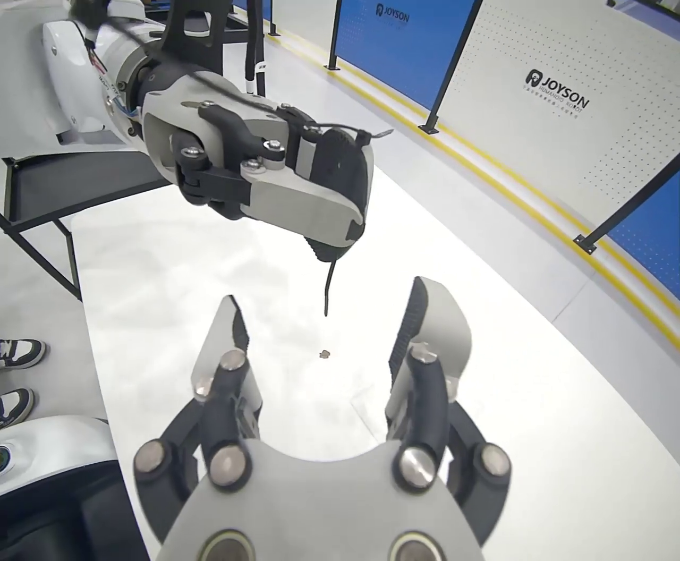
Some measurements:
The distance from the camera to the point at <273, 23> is 283 centimetres.
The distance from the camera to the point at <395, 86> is 200 centimetres.
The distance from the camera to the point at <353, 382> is 32 centimetres.
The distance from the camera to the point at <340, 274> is 40 centimetres.
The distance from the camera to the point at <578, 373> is 36 centimetres.
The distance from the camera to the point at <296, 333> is 34 centimetres.
